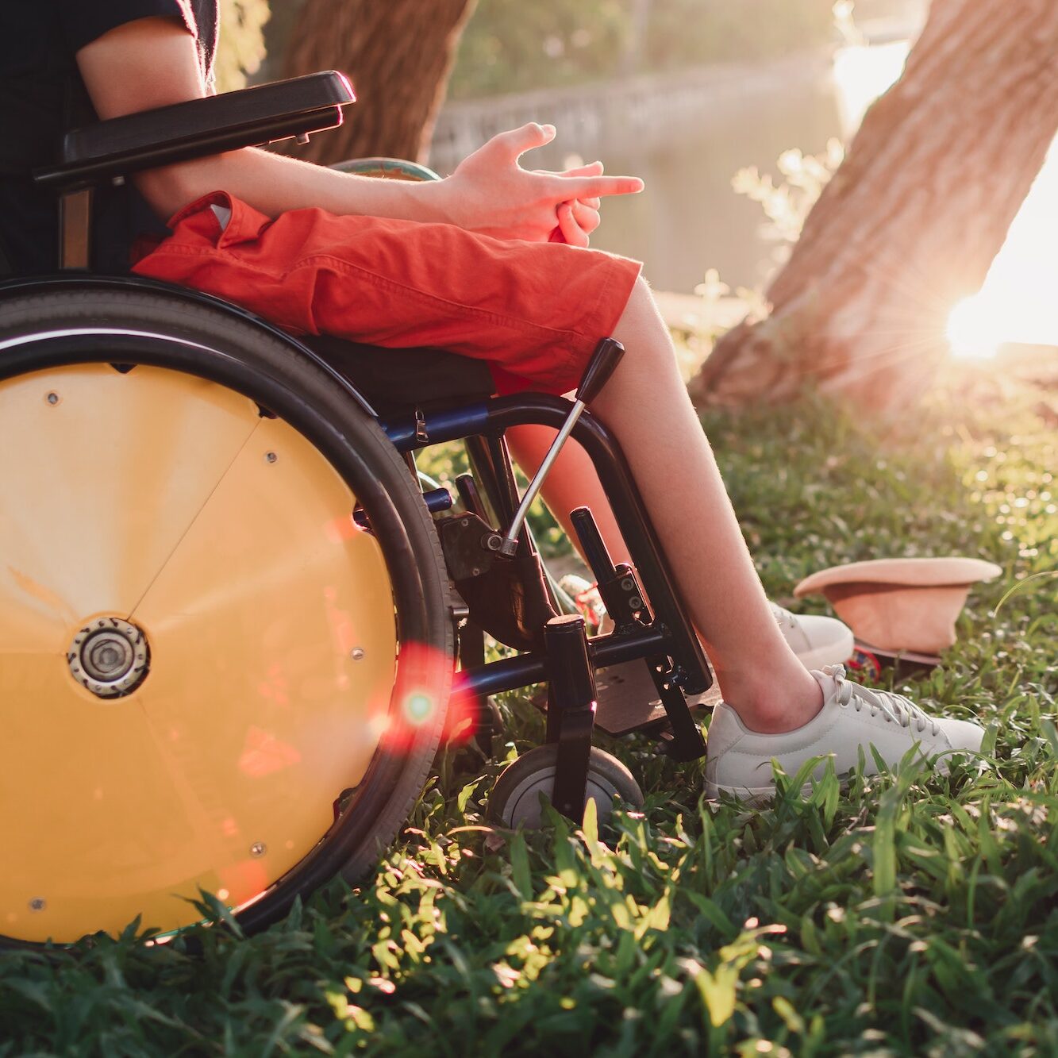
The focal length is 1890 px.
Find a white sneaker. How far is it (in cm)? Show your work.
Location: (829, 737)
Edges: (705, 759), (981, 727)
Size in the image = sqrt((981 - 705)^2 + (759 - 727)^2) = 278 px
Actual size: about 26.6 cm
Distance = focal length * actual size / size in the image = 1890 * 26.6 / 278 = 180.8 cm
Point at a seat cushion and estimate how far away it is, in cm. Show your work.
Location: (403, 372)
Edges: (302, 340), (494, 390)
Size in the image = sqrt((494 - 302)^2 + (390 - 340)^2) = 198 px
Actual size: about 17.5 cm
Distance = focal length * actual size / size in the image = 1890 * 17.5 / 198 = 167.0 cm
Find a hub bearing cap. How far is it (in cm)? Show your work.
Location: (109, 657)
Edges: (70, 667), (146, 647)
Size in the image = sqrt((146 - 70)^2 + (667 - 647)^2) = 79 px
Actual size: about 6.4 cm
Distance = focal length * actual size / size in the image = 1890 * 6.4 / 79 = 153.1 cm
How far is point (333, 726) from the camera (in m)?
1.605
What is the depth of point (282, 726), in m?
1.587
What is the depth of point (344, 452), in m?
1.576
